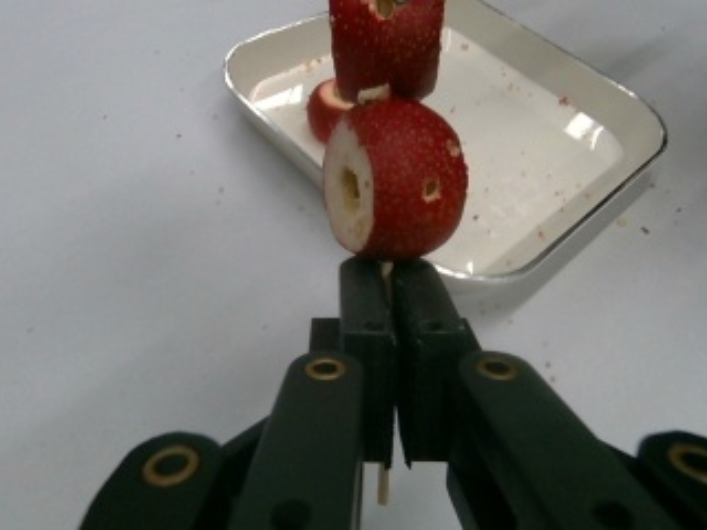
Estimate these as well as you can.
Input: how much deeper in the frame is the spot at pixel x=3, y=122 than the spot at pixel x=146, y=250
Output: 2.4 cm
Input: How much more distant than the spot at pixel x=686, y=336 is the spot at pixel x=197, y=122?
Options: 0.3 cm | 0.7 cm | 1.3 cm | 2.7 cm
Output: 2.7 cm
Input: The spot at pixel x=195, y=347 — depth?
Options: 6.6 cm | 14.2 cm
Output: 14.2 cm
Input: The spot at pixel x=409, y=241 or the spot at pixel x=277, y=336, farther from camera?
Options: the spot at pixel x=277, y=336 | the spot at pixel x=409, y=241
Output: the spot at pixel x=277, y=336
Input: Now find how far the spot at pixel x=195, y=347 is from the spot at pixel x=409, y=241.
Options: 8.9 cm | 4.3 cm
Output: 8.9 cm
